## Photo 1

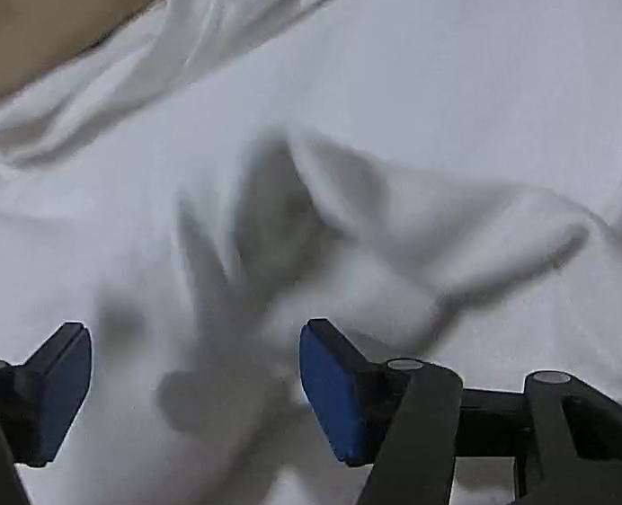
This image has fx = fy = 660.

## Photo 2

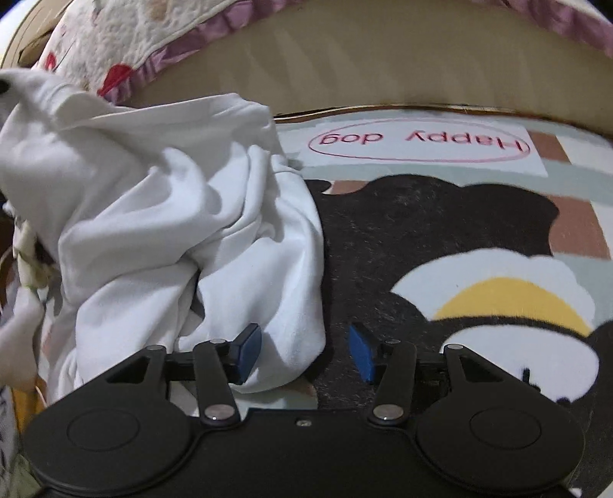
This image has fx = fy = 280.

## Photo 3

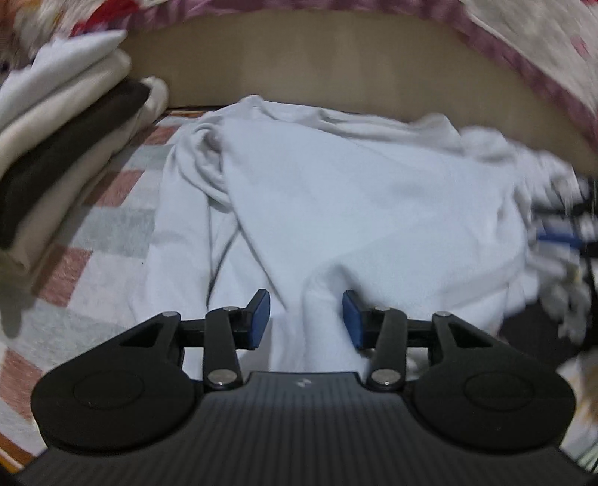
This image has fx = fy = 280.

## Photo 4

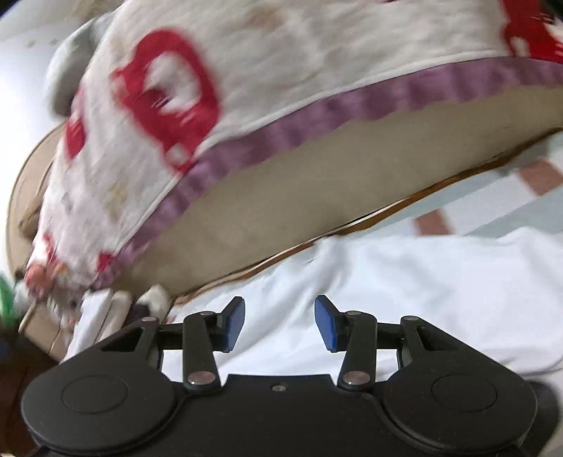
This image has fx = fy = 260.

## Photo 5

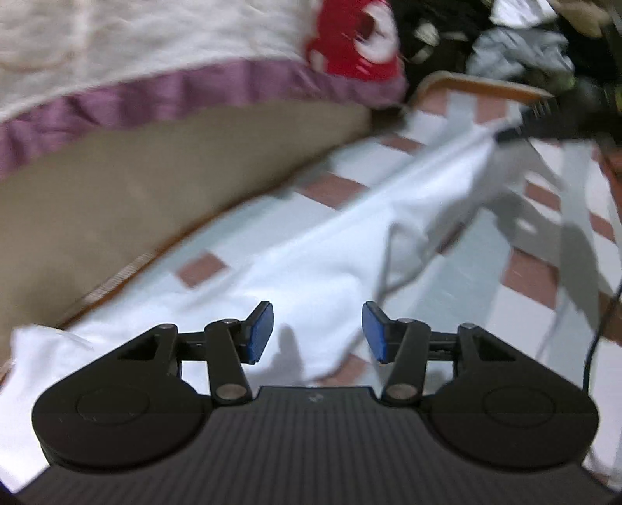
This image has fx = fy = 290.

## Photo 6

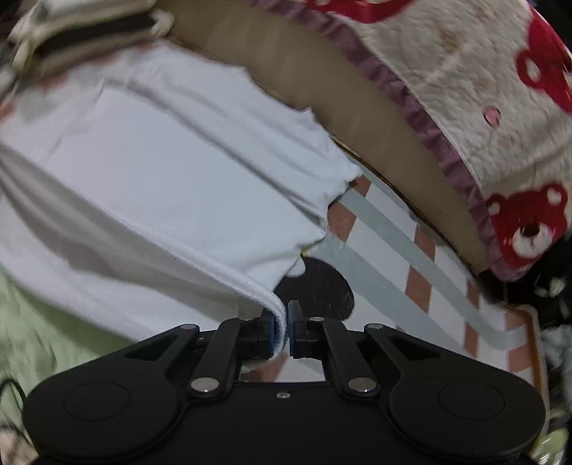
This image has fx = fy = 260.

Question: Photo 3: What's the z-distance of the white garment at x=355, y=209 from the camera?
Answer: 248 millimetres

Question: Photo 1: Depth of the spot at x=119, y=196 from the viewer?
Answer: 289 millimetres

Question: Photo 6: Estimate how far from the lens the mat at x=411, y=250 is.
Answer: 468 millimetres

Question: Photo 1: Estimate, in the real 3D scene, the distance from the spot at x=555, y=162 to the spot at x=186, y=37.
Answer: 190 millimetres

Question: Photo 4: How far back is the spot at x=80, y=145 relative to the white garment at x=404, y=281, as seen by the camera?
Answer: 144 millimetres

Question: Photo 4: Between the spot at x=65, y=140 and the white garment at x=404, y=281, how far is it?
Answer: 705 millimetres

